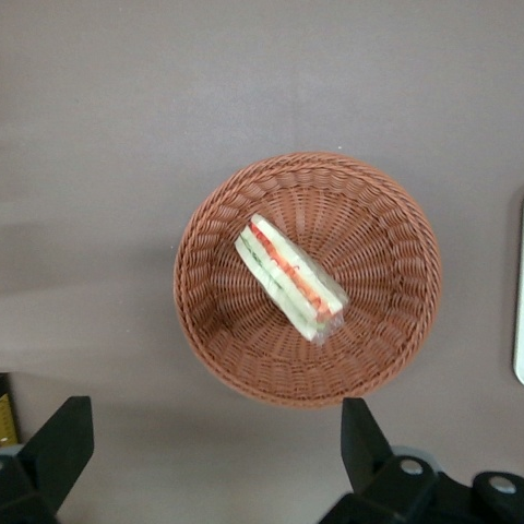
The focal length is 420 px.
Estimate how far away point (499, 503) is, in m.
0.089
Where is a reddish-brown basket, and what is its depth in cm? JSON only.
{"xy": [344, 212], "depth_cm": 48.3}
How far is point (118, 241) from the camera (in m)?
0.516
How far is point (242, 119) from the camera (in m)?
0.479
